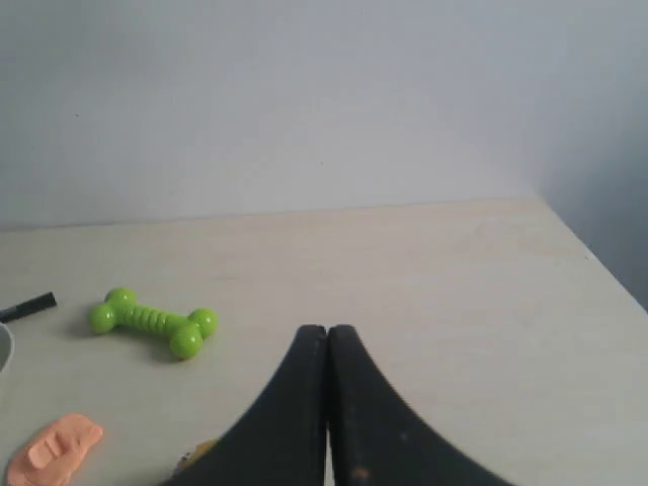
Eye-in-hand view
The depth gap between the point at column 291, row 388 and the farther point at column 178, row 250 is 57 cm.
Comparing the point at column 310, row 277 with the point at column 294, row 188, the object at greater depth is the point at column 294, row 188.
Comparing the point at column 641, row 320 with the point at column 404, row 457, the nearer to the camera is the point at column 404, row 457.
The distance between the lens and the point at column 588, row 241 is 82 cm.
